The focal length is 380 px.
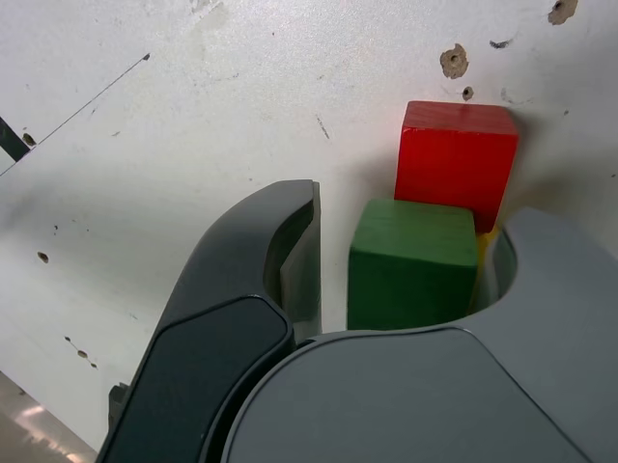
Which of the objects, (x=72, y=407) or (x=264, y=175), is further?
(x=72, y=407)

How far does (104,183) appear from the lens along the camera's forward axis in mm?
240

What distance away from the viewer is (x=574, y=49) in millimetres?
140

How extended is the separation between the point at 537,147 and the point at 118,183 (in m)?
0.231

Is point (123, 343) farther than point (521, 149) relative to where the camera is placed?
Yes

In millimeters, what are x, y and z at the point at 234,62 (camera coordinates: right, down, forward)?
(-34, -80, 177)

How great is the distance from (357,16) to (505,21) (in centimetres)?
5.6

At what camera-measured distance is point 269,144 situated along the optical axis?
0.195 m

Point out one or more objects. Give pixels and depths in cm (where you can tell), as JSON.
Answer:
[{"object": "table", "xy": [192, 117], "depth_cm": 19.8}, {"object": "small red cube", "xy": [454, 159], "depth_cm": 13.2}, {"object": "green cube", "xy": [411, 262]}]

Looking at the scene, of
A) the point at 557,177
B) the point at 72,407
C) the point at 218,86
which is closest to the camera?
the point at 557,177

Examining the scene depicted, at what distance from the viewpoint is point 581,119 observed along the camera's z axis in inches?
5.96

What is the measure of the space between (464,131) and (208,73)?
0.124m

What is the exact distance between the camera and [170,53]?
0.601 feet

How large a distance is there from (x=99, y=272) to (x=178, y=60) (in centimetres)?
18.4

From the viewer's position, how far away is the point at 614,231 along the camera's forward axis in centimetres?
17.0

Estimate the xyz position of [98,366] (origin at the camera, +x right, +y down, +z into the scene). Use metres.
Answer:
(-0.205, 0.132, 0.368)

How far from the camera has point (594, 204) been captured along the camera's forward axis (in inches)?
6.56

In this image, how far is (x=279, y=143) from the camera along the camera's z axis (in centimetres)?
19.3
